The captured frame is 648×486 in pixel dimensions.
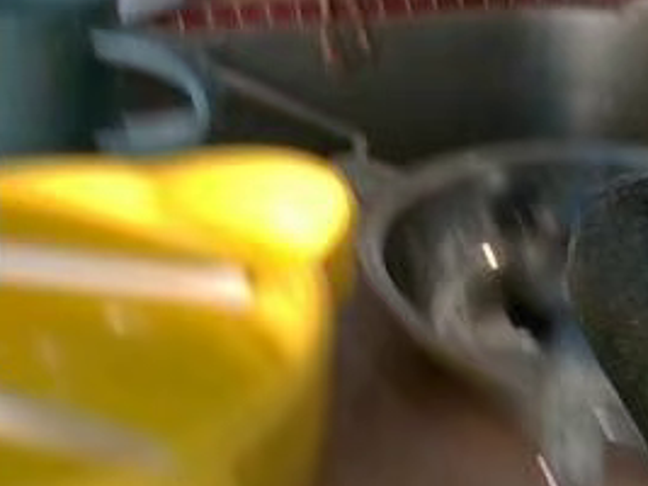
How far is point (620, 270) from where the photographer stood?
100 millimetres

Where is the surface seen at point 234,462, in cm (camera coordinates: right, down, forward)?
(-1.3, 3.0, 13.9)

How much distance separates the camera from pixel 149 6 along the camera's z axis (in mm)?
577

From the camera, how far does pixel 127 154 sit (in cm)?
23.6

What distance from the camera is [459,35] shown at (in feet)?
2.198

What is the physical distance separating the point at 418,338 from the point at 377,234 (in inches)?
1.77

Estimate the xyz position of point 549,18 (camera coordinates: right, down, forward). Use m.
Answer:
(0.155, -0.156, 0.679)

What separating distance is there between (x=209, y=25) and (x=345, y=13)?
94 mm

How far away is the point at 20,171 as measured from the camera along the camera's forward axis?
0.211 meters

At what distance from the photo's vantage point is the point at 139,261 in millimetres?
207

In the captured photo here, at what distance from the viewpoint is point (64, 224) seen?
8.33 inches

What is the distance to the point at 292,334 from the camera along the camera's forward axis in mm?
169

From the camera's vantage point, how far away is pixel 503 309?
0.904ft

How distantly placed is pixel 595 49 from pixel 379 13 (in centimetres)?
15.0

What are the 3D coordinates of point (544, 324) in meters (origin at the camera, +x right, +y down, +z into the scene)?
(0.059, 0.021, 0.274)

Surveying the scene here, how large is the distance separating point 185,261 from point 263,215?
0.79 inches
